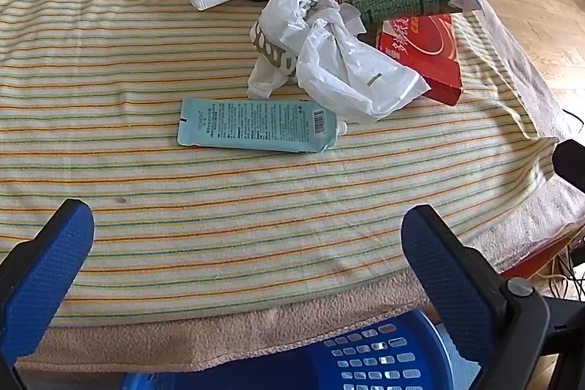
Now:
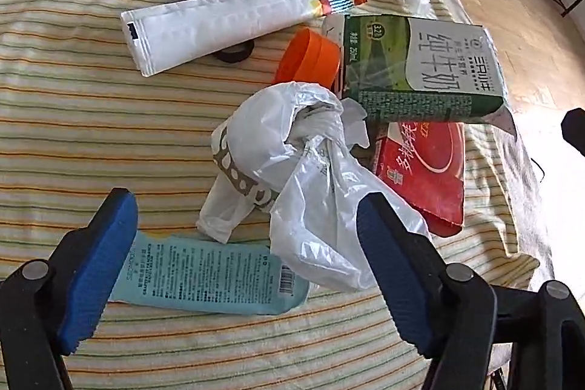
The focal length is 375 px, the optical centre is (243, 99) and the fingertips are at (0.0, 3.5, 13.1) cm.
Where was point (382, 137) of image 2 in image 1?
[379, 33]
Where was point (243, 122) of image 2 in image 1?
[268, 10]
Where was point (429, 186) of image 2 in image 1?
[425, 63]
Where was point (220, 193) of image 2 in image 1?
[260, 69]
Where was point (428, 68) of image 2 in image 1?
out of view
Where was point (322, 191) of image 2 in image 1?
[331, 52]
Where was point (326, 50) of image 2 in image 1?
out of view
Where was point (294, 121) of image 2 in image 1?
[305, 15]
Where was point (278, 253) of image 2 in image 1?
[305, 86]
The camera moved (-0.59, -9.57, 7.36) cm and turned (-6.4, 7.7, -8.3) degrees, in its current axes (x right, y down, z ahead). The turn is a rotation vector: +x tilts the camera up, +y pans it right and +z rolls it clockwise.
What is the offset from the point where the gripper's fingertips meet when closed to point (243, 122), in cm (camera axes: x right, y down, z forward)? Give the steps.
Same point in image 1: (268, 10)
Lens distortion: small
Corrected for the turn = (268, 10) rotated by (6.4, -7.7, 8.3) degrees = (234, -34)
Parallax in y = -34 - 122 = -156 px
Pixels from centre = -34 - 99 = -133 px
Depth = (focal length * move down - pixels from centre * move ahead) / parallax = (375 * (-9.57) - (-133) * 7.36) / (-156) = (-3588.75 - (-978.88)) / (-156) = -2609.87 / (-156) = 16.7 cm
Right of the camera = (x - centre x) * depth / focal length = (243 - 243) * 16.7 / 375 = 0.0 cm
Down from the camera = (y - centre y) * depth / focal length = (122 - 99) * 16.7 / 375 = 1.0 cm
From the fingertips = (right, down, depth) - fingertips = (0.0, 1.0, 16.7) - (0.0, 3.5, 13.1) = (0.0, -2.5, 3.6) cm
Between the fingers? no
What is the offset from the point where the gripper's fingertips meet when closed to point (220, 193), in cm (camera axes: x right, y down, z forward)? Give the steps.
Same point in image 1: (260, 69)
Lens distortion: small
Corrected for the turn = (260, 69) rotated by (6.4, -7.7, 8.3) degrees = (217, 25)
Parallax in y = 25 - 193 = -168 px
Pixels from centre = 25 - 99 = -74 px
Depth = (focal length * move down - pixels from centre * move ahead) / parallax = (375 * (-9.57) - (-74) * 7.36) / (-168) = (-3588.75 - (-544.64)) / (-168) = -3044.11 / (-168) = 18.1 cm
Right of the camera: about -1.1 cm
Down from the camera: about 4.7 cm
From the fingertips = (right, down, depth) - fingertips = (-1.1, 4.7, 18.1) - (0.0, 3.5, 13.1) = (-1.1, 1.2, 5.0) cm
Between the fingers? no
